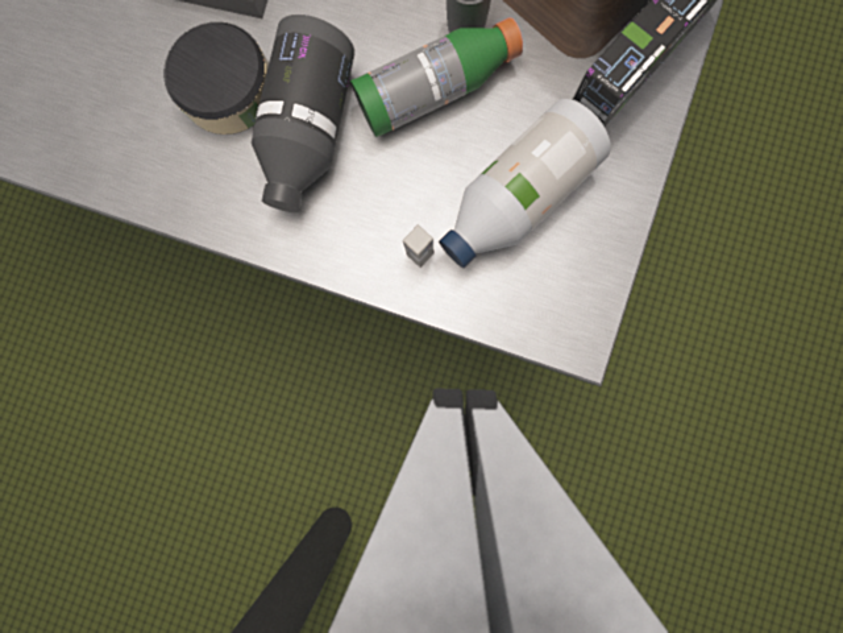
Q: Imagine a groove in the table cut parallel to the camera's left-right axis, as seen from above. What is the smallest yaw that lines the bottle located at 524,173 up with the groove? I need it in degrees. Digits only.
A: 44
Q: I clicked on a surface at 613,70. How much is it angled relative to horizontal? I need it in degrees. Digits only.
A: 0
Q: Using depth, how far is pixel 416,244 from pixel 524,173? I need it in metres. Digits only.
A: 0.094
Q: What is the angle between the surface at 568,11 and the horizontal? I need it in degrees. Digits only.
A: 90
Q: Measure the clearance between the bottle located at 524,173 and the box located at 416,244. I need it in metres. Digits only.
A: 0.004
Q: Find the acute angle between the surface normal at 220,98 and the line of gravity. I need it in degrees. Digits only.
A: 0
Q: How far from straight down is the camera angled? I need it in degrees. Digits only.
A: 5
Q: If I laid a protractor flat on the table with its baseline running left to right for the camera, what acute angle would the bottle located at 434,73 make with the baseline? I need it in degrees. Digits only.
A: 26
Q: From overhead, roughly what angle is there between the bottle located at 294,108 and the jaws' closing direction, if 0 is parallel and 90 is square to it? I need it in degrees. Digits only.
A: 81
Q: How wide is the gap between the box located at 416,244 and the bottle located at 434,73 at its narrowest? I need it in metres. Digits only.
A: 0.091
